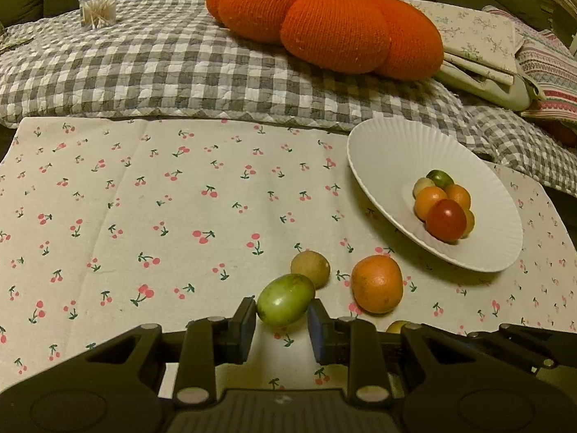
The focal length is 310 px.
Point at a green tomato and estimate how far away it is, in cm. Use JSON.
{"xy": [285, 299], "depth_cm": 16.0}
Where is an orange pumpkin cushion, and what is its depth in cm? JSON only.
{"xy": [339, 28], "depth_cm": 27.3}
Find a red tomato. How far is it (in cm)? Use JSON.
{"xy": [446, 218], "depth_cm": 23.1}
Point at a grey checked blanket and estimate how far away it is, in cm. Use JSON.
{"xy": [166, 60], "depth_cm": 29.8}
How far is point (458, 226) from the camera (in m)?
0.230
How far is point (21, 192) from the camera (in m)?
0.221
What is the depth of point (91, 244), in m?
0.208
